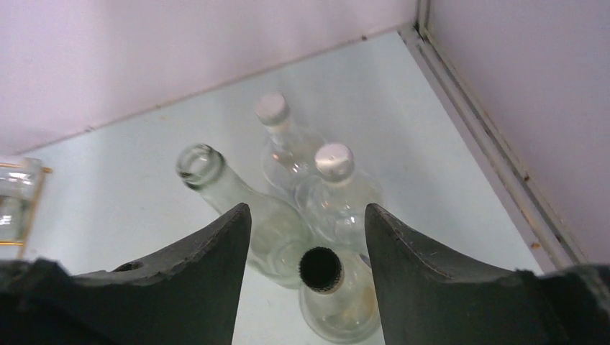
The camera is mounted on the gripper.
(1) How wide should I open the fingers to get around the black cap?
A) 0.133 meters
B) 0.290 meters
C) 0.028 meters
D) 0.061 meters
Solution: C
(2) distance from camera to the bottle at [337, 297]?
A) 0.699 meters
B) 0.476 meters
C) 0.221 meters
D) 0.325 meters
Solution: C
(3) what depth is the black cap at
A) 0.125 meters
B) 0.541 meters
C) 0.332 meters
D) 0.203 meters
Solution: D
